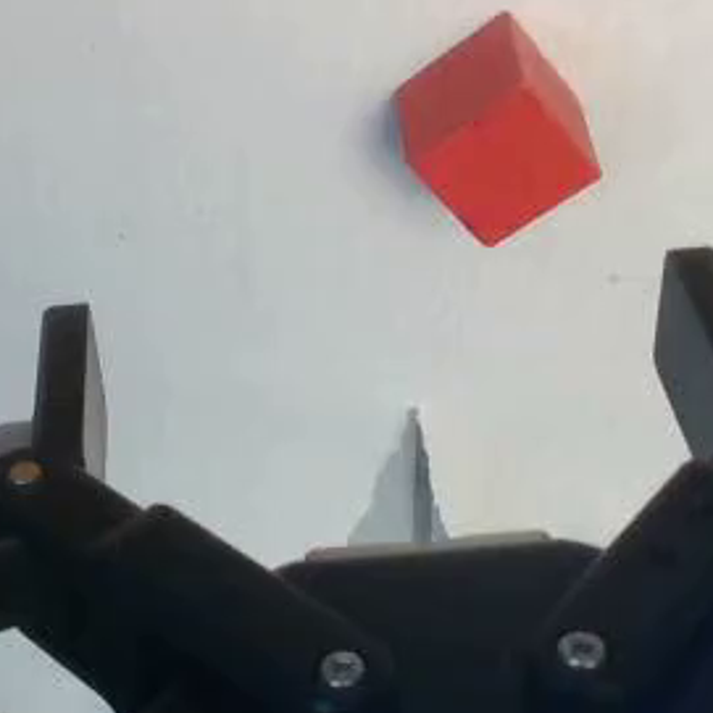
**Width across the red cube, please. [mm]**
About 61 millimetres

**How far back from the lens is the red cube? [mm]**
About 548 millimetres

